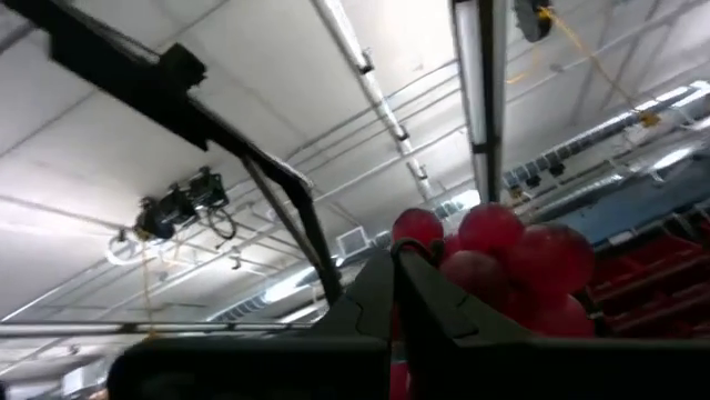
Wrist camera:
Prompt: Tell me if the spot at [127, 260] is nearer to the camera than 6m. Return a boolean.
Response: True

Prompt: From the camera, how far is the spot at [8, 213]? No need to be exact.
Response: Approximately 2.4m.

Prompt: how far apart the spot at [61, 152] and the spot at [363, 222]
No need to be exact.
Response: Approximately 3.0m.

Prompt: Are the camera and the spot at [53, 351] separated by more than 3m? Return a boolean.
Response: True

Prompt: What's the range from the camera to the spot at [363, 222]? No need to be exact.
Response: Approximately 4.5m.

Prompt: Is it the spot at [140, 23] or the spot at [61, 152] that's farther from the camera?
Response: The spot at [61, 152].

Prompt: Depth to the spot at [567, 90], please. No need to be exact.
Response: Approximately 3.4m.

